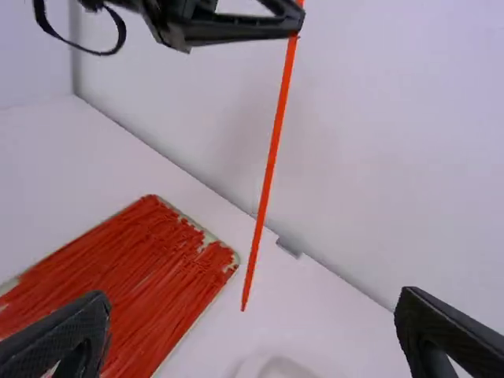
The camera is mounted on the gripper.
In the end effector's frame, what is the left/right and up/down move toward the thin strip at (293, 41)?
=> 1.1 inches to the right; 2.9 inches up
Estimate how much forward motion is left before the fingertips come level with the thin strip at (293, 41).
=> 6.8 inches
